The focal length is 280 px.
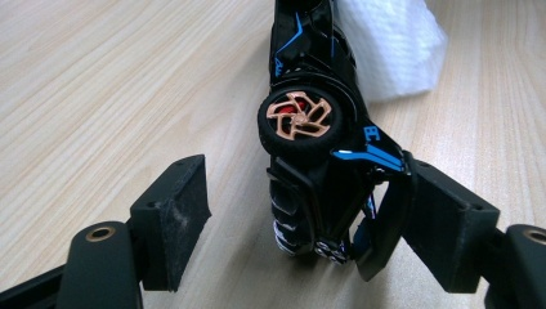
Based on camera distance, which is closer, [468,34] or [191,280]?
[191,280]

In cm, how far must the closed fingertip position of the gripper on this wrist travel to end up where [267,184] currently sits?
2.8

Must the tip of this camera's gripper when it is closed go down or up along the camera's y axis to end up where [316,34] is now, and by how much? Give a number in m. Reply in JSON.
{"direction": "up", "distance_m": 0.050}

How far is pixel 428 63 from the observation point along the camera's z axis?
0.568 feet

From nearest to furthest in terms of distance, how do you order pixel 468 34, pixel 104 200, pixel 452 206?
pixel 452 206 → pixel 104 200 → pixel 468 34

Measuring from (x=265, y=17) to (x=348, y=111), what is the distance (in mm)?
173

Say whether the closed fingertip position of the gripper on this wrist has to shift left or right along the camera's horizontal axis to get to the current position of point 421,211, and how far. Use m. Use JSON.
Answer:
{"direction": "right", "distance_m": 0.032}

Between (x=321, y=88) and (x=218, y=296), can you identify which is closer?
(x=321, y=88)

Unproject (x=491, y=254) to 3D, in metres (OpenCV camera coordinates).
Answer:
(0.049, 0.023, 0.063)

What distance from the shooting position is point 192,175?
82 millimetres

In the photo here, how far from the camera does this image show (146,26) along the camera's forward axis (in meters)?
0.23

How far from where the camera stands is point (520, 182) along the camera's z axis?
0.13 meters

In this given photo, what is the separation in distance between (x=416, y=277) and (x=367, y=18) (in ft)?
0.39

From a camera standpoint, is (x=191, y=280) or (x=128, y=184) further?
(x=128, y=184)

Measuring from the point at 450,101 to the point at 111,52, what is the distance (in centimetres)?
23.5

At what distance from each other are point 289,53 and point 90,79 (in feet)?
0.54

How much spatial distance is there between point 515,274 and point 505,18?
223 mm

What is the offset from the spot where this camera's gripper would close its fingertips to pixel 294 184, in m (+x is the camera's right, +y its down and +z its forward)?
(-0.004, 0.001, -0.039)

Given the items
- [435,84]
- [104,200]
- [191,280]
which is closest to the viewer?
[191,280]

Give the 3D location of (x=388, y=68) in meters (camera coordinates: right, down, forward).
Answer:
(0.063, -0.047, 0.151)

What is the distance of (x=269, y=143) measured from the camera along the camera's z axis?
7.6cm

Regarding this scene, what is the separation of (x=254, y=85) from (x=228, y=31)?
67 millimetres

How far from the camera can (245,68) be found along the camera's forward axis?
0.19m

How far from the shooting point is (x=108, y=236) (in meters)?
0.06

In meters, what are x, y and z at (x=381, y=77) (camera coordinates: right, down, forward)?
(0.060, -0.042, 0.154)

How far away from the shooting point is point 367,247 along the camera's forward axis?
0.273ft

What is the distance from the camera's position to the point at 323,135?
0.07m
